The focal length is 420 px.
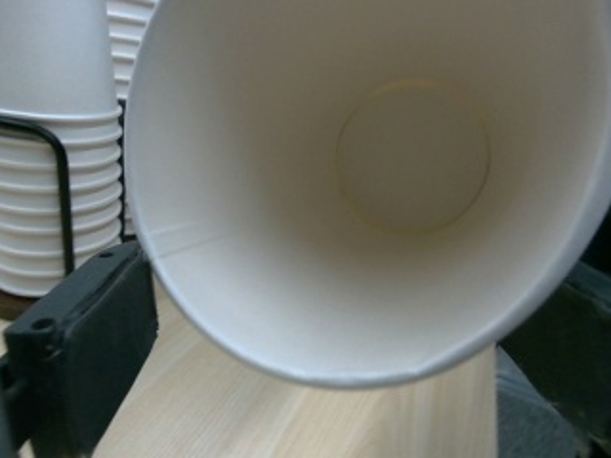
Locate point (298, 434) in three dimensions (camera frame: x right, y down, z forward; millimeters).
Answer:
(-4, 112, 224)

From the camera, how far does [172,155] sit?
0.286 ft

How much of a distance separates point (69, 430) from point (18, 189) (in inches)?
8.73

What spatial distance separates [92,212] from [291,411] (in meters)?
0.18

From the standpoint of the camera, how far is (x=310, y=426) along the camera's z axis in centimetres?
23.0

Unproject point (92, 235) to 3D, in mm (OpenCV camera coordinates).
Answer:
(-142, 5, 271)

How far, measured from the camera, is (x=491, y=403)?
271 mm

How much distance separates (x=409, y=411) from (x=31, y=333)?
23.9 cm

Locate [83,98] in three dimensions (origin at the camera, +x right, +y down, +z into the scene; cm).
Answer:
(-13.0, -7.7, 23.7)

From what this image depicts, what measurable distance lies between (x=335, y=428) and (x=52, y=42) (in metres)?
0.26

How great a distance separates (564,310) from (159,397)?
0.22m

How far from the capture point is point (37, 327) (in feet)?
0.21

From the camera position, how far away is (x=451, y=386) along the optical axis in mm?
279

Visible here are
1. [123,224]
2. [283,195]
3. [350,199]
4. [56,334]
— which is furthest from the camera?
[123,224]

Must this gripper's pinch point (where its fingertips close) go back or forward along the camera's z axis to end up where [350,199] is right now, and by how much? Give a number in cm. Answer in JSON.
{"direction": "forward", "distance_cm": 1.9}

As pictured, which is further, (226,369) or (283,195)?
(226,369)

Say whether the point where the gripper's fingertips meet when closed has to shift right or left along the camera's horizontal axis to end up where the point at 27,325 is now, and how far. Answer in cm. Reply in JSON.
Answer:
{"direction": "left", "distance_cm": 4.8}

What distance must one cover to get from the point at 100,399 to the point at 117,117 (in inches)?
9.35

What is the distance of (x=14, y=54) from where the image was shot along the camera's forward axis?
0.22 metres

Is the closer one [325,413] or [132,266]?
[132,266]

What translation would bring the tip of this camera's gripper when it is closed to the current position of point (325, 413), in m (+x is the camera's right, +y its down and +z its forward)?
(0.006, 0.100, 0.127)

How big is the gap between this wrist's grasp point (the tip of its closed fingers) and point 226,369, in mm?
174

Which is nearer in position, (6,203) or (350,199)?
(350,199)

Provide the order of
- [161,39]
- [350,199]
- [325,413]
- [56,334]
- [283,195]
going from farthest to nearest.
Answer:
[325,413], [350,199], [283,195], [161,39], [56,334]

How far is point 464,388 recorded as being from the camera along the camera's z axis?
28.0 centimetres

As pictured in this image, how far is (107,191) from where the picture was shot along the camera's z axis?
0.885 ft

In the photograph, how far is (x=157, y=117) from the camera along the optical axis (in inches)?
3.33
